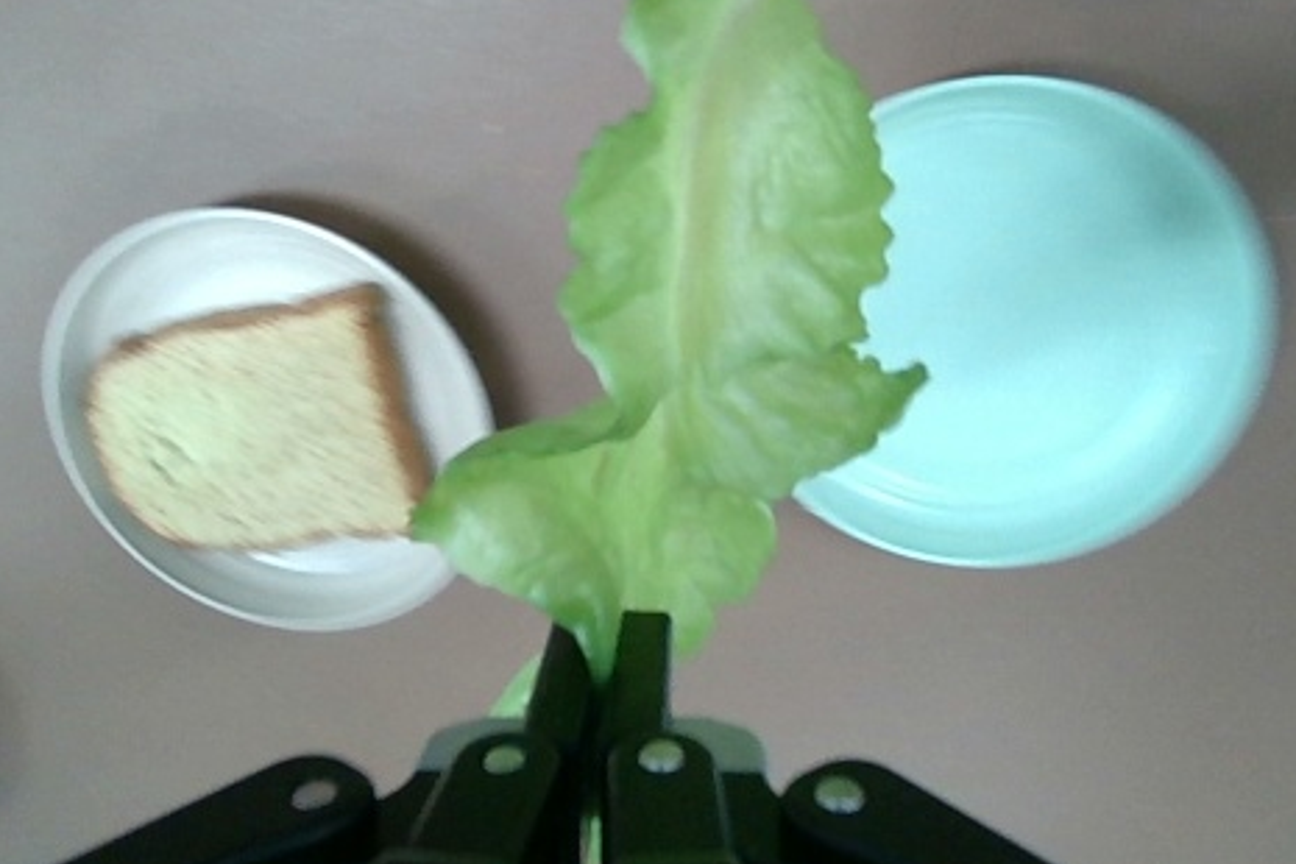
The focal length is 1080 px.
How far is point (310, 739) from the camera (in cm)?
55.2
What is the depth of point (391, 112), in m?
0.433
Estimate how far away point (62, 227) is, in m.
0.469
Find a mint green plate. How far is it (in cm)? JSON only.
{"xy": [1080, 288], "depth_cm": 41.4}
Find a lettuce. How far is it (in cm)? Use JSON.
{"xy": [726, 227], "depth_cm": 14.3}
